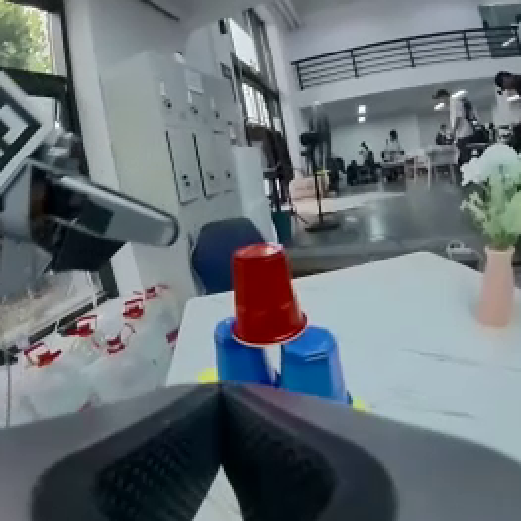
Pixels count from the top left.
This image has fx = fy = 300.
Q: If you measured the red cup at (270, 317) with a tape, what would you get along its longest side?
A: ~87 mm
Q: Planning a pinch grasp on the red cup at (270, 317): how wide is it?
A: ~53 mm
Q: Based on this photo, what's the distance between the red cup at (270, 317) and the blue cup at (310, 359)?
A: ~49 mm
